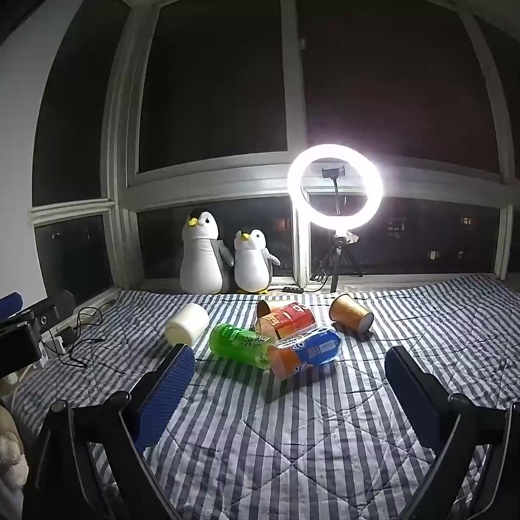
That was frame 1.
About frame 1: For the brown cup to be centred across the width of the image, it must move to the left.
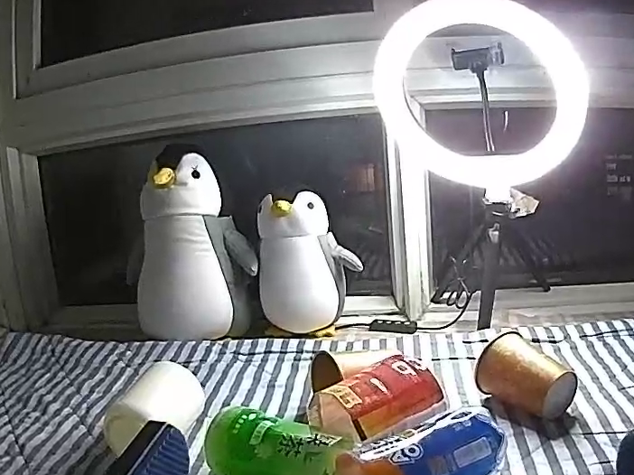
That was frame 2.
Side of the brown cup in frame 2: right.
